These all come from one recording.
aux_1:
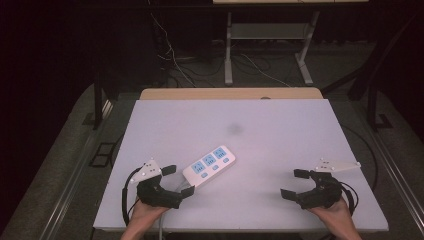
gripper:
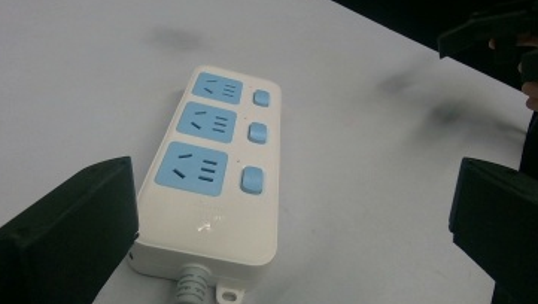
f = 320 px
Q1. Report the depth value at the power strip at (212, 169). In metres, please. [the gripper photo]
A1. 0.181 m

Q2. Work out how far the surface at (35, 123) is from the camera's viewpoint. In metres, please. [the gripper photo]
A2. 0.210 m

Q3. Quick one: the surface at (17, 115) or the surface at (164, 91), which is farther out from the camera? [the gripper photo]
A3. The surface at (164, 91)

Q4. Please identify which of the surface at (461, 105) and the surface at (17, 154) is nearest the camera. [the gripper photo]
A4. The surface at (17, 154)

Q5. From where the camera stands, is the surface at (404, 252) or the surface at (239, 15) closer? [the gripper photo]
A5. The surface at (404, 252)

